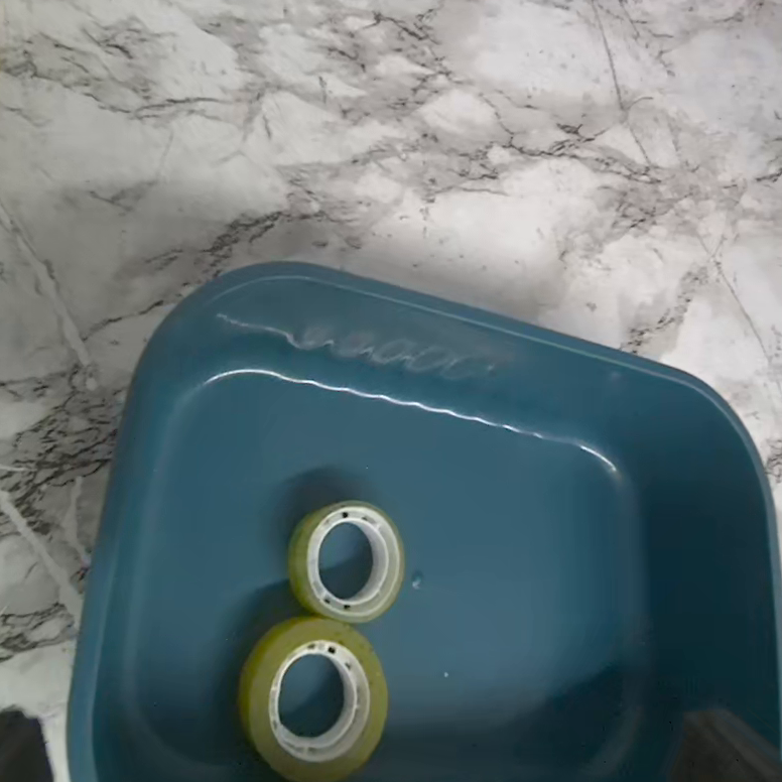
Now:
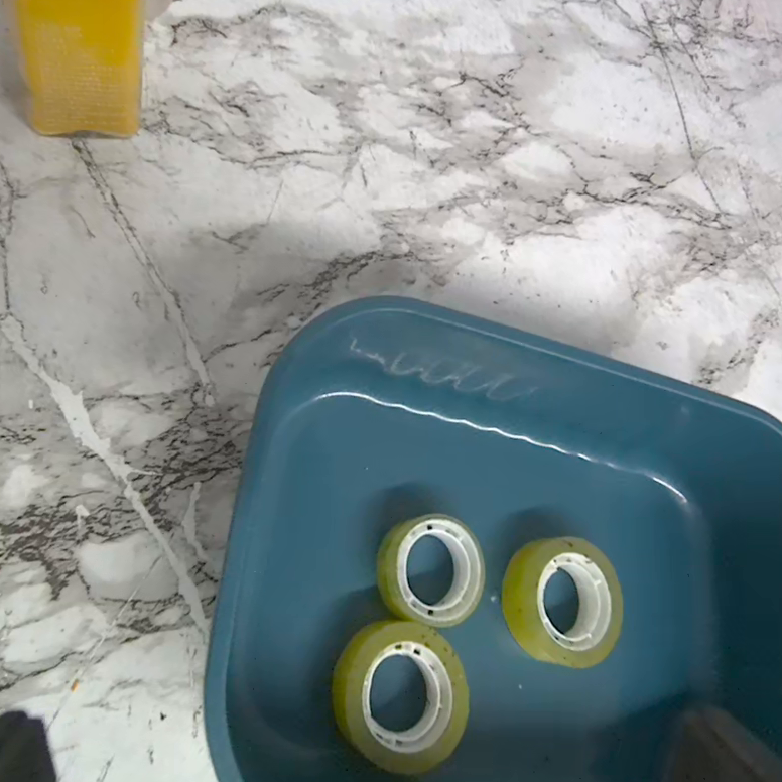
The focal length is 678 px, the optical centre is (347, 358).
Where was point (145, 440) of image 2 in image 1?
[14, 433]
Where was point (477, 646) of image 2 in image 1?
[396, 639]
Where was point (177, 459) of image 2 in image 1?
[54, 451]
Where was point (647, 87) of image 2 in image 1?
[574, 32]
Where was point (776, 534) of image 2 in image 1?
[704, 501]
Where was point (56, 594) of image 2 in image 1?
out of view
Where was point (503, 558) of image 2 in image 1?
[424, 542]
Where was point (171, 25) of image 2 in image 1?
out of view
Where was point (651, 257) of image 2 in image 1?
[580, 214]
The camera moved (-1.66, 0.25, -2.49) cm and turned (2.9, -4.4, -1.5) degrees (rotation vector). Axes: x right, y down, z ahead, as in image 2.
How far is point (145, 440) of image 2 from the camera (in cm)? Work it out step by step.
Match in image 1: (14, 433)
Lens distortion: small
Without the rotation = (14, 433) rotated by (-2.9, 4.4, 1.5) degrees = (72, 457)
Shift in x = 72 − 145 = -73 px
Pixels from centre = 72 − 347 = -275 px
Depth = (focal length × move right − pixels from centre × move ahead) / shift = (678 × (-1.66) − (-275) × (-2.49)) / (-73) = (-1125.48 − 684.75) / (-73) = -1810.23 / (-73) = 24.8 cm
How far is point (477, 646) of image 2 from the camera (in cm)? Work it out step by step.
Match in image 1: (396, 639)
Lens distortion: small, but non-square pixels can throw off triangulation
Depth by eye ≈ 27.1 cm
